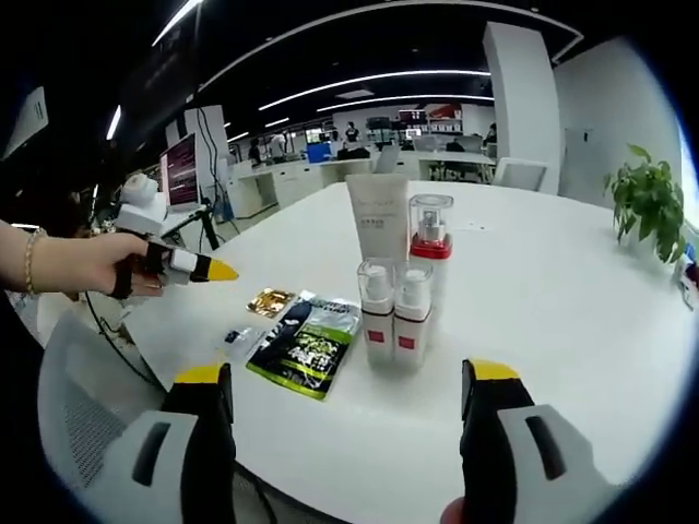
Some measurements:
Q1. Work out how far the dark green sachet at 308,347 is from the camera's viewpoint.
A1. Roughly 0.270 m.

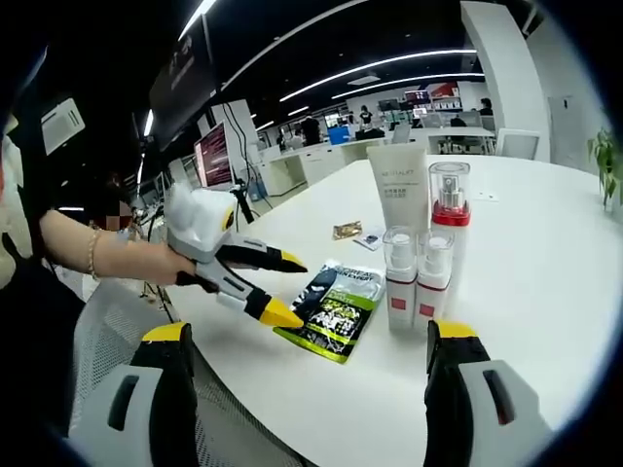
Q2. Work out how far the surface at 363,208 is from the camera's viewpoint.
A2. Roughly 0.533 m.

